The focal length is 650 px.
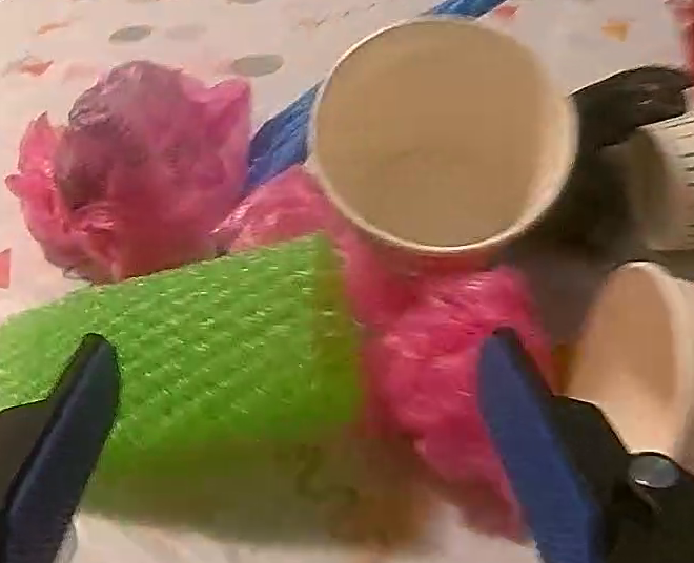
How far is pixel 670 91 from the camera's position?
242 millimetres

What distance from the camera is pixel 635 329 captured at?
154 mm

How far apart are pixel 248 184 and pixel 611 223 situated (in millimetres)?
140

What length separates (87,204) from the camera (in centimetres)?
20.9

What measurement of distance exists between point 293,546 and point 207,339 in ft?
0.20

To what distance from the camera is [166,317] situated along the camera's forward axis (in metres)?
0.16

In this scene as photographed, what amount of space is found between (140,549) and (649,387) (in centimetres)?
13.8

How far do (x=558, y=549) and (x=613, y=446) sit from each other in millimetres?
17

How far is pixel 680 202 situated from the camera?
0.698ft

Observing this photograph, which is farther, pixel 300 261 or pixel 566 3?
pixel 566 3

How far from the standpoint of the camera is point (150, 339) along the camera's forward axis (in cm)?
15.6

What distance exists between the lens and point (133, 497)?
0.569 ft

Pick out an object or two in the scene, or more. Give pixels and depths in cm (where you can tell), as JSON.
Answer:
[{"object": "green foam mesh roll", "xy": [183, 358]}, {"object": "large paper cup", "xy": [443, 148], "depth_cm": 18.4}]

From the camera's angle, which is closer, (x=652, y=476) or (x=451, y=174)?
(x=652, y=476)

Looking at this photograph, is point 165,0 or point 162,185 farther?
point 165,0

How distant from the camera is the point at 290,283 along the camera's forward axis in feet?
0.49

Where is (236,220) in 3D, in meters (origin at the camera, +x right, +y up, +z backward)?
(-0.034, 0.019, -0.196)

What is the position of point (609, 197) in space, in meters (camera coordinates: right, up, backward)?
(0.099, 0.029, -0.229)
